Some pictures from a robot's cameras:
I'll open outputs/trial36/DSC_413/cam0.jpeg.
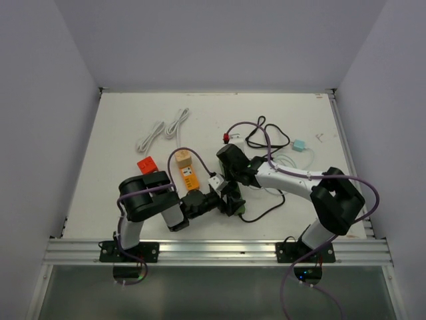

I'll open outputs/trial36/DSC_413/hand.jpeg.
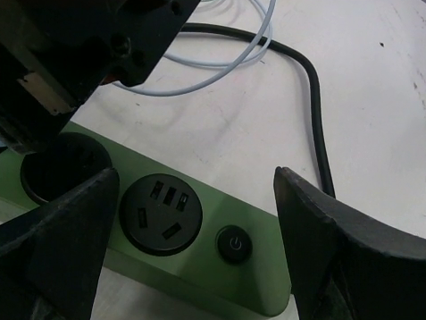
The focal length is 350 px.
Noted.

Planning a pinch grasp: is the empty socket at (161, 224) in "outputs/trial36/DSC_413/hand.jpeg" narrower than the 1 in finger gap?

No.

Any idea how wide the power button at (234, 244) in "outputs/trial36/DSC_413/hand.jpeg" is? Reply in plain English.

Roughly 0.6 in.

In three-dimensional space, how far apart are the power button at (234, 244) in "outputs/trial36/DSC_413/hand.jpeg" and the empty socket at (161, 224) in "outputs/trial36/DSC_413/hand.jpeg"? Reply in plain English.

1.4 in

